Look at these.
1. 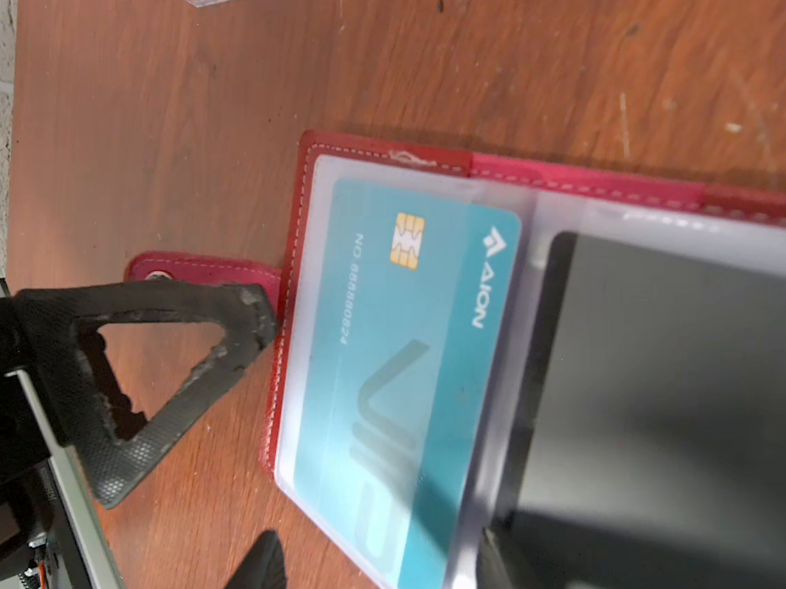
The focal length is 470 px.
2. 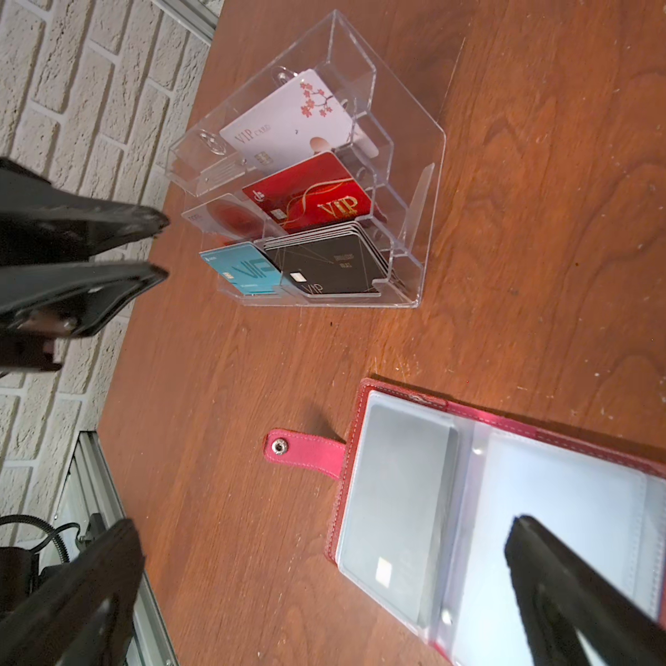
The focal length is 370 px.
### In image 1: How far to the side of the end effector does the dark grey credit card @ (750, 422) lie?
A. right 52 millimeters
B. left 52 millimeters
A

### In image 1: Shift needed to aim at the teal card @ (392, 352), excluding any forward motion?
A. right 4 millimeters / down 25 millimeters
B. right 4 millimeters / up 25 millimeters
B

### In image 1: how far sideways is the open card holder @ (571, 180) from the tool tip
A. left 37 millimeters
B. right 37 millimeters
B

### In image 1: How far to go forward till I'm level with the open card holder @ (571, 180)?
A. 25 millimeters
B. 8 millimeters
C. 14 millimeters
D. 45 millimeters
A

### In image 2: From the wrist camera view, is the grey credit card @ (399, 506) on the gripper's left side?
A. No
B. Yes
A

